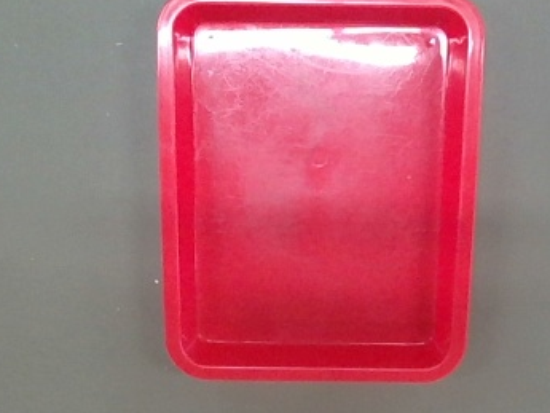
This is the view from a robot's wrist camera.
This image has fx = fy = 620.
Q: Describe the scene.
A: A shiny, empty red tray with rounded corners lies on a plain grey surface. Its base is scuffed and scratched, and bright light reflects off it near the top. A few tiny pale specks are on the grey surface to the left.
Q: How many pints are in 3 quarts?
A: There are 6 pints in 3 quarts.
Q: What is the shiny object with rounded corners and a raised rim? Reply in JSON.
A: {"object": "tray"}
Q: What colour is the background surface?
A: The background surface is grey.
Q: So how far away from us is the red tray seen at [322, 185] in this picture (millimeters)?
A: around 545 mm
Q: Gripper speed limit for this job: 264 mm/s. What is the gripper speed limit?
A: 264 mm/s
